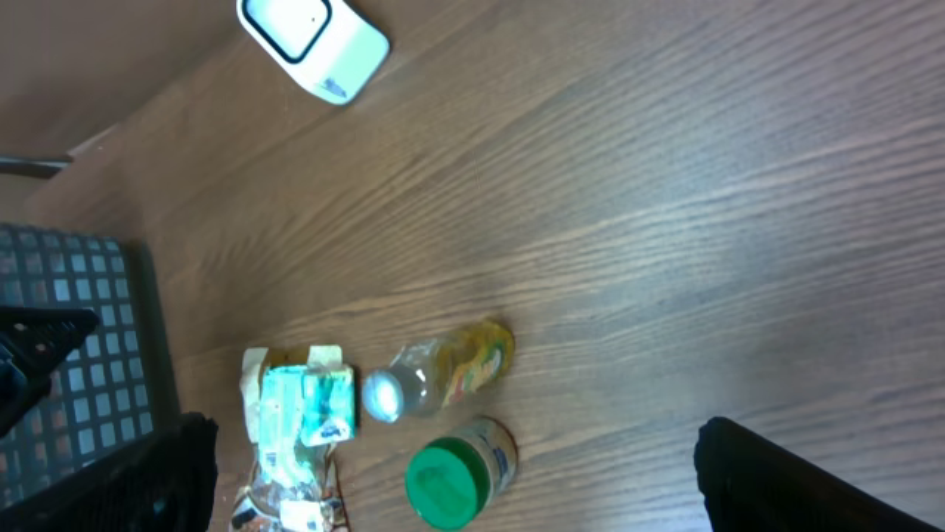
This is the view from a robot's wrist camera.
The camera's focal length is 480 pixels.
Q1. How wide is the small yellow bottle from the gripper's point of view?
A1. 4.9 cm

